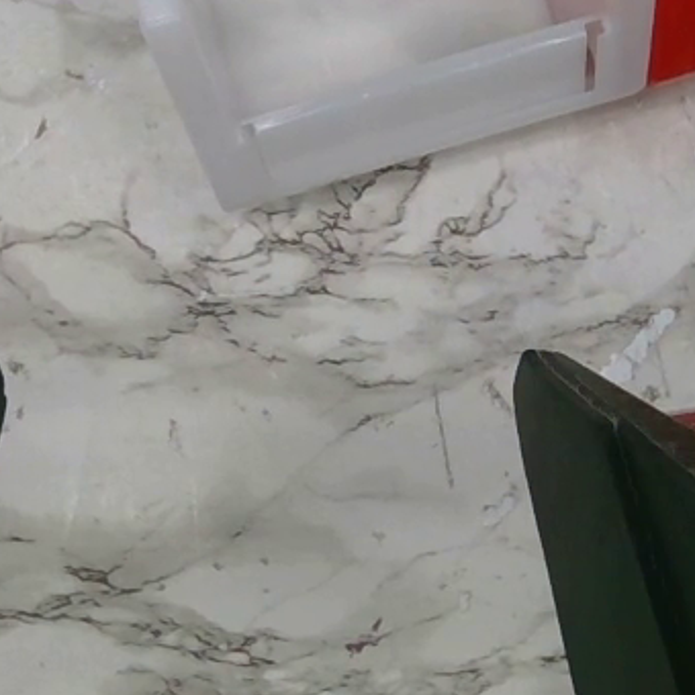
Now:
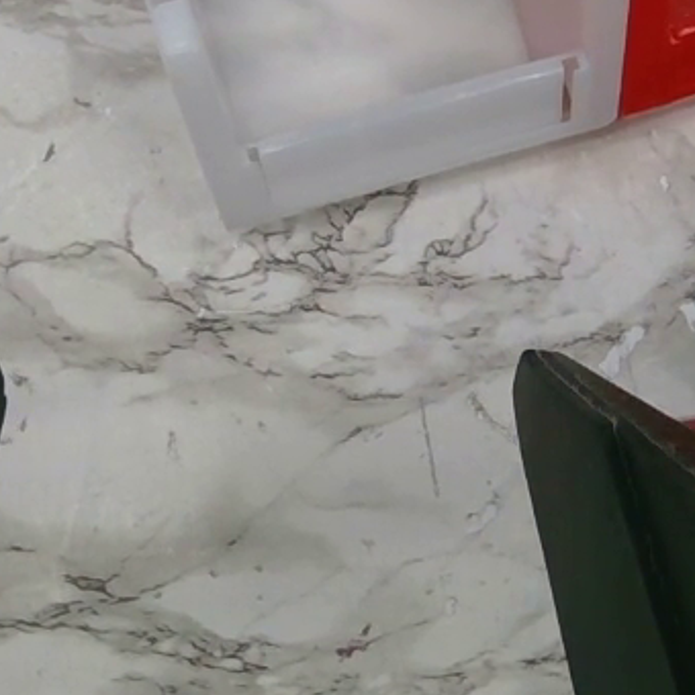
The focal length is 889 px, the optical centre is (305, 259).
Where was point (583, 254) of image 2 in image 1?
[609, 231]
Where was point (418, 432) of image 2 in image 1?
[431, 420]
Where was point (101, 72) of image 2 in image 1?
[93, 42]
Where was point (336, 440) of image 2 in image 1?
[344, 429]
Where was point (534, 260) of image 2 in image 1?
[556, 238]
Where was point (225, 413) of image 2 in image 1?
[229, 401]
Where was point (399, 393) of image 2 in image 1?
[411, 380]
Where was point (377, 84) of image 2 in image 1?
[386, 51]
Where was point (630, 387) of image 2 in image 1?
[652, 377]
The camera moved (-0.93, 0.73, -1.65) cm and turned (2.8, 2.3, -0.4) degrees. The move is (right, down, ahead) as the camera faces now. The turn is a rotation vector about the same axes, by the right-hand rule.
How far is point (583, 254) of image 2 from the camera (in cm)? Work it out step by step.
Match in image 1: (609, 231)
Lens distortion: small
With the camera's turn undone = (609, 231) rotated by (-2.8, -2.3, 0.4) degrees = (570, 277)
Disparity in y = 277 - 254 = 23 px
Pixels from centre = 277 - 259 = 18 px
Depth = (focal length · move down - pixels from centre · move ahead) / disparity = (889 · 0.73 - 18 · (-1.65)) / 23 = (648.97 - (-29.7)) / 23 = 678.67 / 23 = 29.5 cm
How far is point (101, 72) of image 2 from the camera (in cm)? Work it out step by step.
Match in image 1: (93, 42)
Lens distortion: small
With the camera's turn undone = (93, 42) rotated by (-2.8, -2.3, 0.4) degrees = (59, 84)
Disparity in x = 59 - 101 = -42 px
Pixels from centre = 59 - 305 = -246 px
Depth = (focal length · move right - pixels from centre · move ahead) / disparity = (889 · (-0.93) - (-246) · (-1.65)) / (-42) = (-826.77 - 405.9) / (-42) = -1232.67 / (-42) = 29.3 cm
